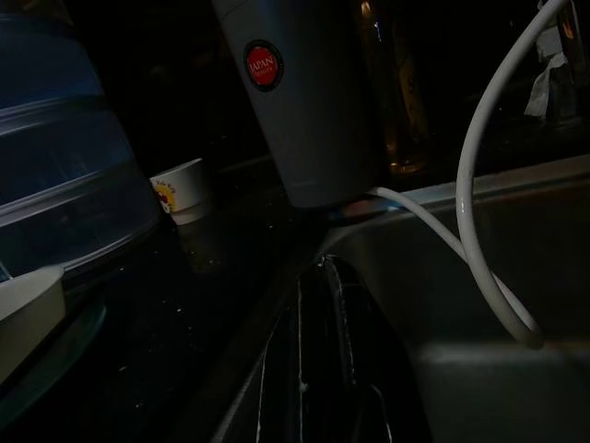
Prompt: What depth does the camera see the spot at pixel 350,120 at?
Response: 38.3 cm

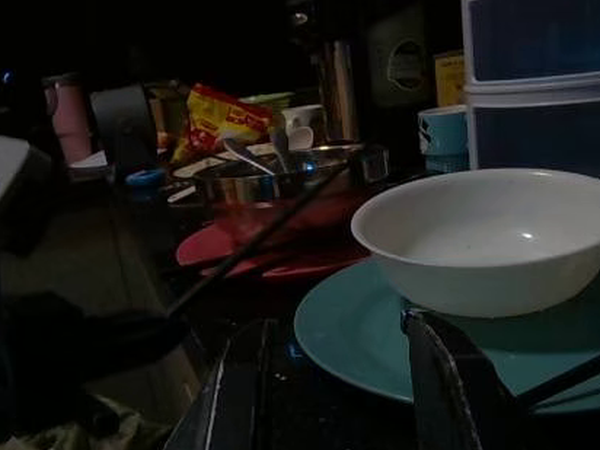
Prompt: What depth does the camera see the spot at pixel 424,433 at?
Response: 9.6 cm

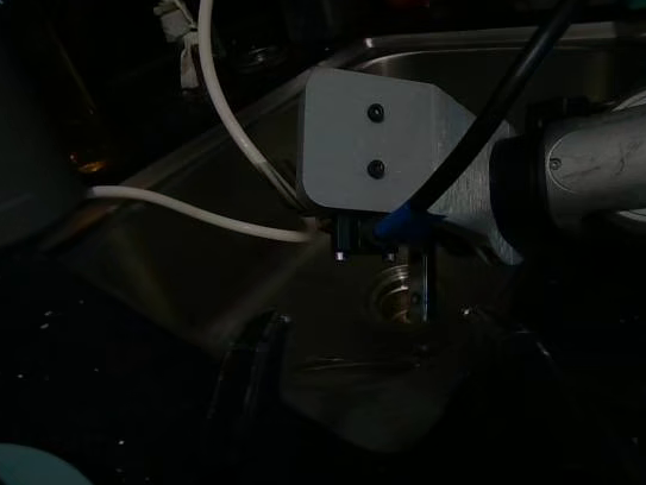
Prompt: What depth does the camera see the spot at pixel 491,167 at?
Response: 19.0 cm

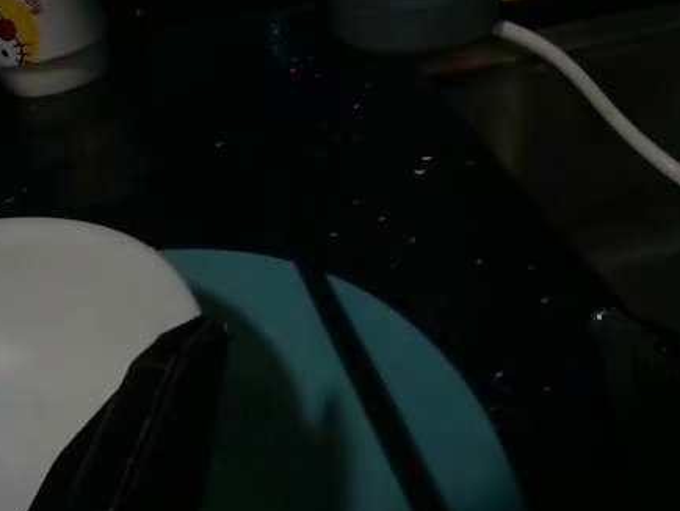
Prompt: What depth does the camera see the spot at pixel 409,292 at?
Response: 22.3 cm

